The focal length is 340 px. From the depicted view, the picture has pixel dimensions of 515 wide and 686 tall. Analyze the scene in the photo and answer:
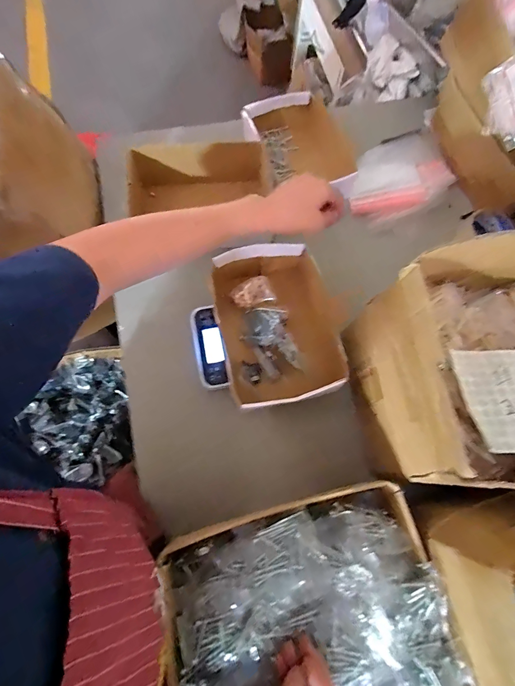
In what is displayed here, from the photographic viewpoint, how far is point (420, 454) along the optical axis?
0.400 m

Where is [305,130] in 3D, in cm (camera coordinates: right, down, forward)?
(10.9, -48.1, 76.8)

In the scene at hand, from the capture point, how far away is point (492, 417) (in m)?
0.386

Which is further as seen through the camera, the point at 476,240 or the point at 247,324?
the point at 247,324

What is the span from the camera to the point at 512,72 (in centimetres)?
54.7

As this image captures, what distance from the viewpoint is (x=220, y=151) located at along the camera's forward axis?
647 mm

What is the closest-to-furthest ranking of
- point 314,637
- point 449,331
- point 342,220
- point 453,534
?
point 314,637 → point 453,534 → point 449,331 → point 342,220

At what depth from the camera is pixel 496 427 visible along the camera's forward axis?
14.92 inches

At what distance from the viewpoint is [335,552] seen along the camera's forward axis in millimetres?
383

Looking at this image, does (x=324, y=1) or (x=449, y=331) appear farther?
(x=324, y=1)

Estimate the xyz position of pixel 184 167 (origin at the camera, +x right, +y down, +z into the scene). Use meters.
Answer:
(-0.143, -0.344, 0.667)

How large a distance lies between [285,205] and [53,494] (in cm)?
40.6

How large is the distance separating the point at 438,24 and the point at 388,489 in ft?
3.341

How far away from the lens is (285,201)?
0.455 metres

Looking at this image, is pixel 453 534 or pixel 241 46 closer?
pixel 453 534

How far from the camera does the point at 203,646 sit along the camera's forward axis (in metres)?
0.361

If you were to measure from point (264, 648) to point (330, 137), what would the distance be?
0.923 meters

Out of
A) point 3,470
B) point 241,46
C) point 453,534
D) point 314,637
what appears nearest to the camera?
point 3,470

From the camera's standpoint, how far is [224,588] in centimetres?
38.3

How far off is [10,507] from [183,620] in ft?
0.935

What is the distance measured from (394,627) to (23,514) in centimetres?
38.6

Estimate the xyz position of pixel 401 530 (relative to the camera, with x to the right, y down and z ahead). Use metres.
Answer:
(0.173, 0.226, 0.409)

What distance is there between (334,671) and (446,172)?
2.786ft
